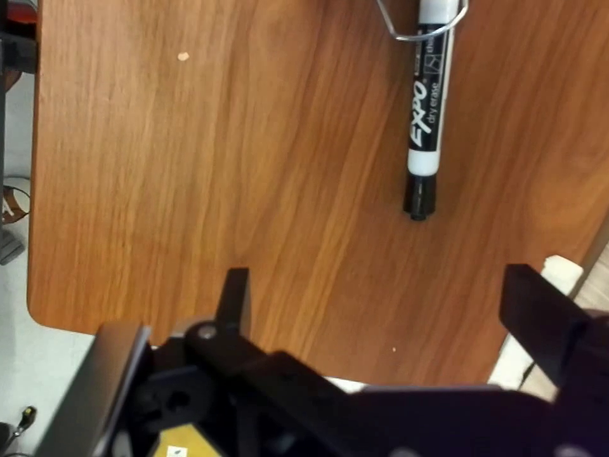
For this image, determine the depth of the marker @ (426, 108). Give it in centimeters.
About 24.0 centimetres
Determine whether the spot at pixel (431, 305) is positioned farther from the camera than the spot at pixel (38, 22). Return a boolean.
True
how about the spot at pixel (561, 48), is it farther than 50 centimetres from the camera
Return a boolean.
False
Give me the depth of the spot at pixel (324, 31). Give it in centimeters.
About 23.5 centimetres
From this vantage point, how far off is the spot at pixel (530, 332)? Give it in centimeters.
About 14.6 centimetres
What is the distance between the camera and the spot at pixel (340, 265)? Give it in centimeters.
About 28.9 centimetres
